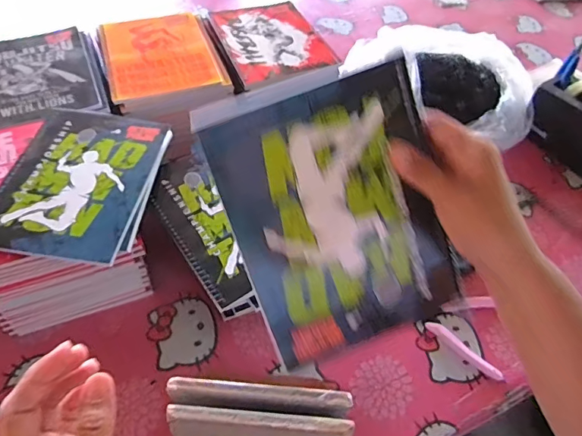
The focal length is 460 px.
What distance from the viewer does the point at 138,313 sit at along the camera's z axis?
536 millimetres

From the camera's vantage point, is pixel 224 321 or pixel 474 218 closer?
pixel 474 218

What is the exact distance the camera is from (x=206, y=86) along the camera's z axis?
622mm

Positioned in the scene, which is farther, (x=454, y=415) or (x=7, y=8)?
(x=7, y=8)

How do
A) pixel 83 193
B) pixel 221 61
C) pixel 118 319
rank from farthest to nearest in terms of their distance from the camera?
pixel 221 61
pixel 118 319
pixel 83 193

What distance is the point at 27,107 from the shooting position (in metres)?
0.568

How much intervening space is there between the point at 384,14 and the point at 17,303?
0.889 meters

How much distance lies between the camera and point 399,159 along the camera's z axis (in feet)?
1.034

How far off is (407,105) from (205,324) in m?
0.351

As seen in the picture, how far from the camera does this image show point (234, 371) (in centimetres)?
50.3

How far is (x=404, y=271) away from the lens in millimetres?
342

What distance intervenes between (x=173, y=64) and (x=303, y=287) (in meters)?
0.444

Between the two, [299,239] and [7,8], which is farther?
[7,8]

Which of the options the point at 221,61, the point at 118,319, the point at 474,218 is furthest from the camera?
the point at 221,61

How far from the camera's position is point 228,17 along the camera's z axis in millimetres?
727

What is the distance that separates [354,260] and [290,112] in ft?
0.379

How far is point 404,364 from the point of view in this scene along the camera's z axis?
20.59 inches

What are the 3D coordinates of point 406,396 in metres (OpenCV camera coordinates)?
(0.123, 0.190, 0.502)

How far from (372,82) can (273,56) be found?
1.311ft

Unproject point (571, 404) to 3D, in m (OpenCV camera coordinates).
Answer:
(0.202, 0.134, 0.339)

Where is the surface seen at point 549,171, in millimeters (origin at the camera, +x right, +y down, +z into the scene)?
(398, -72, 700)

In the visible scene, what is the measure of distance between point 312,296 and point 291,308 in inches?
0.66

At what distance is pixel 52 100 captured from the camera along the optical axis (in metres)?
0.578
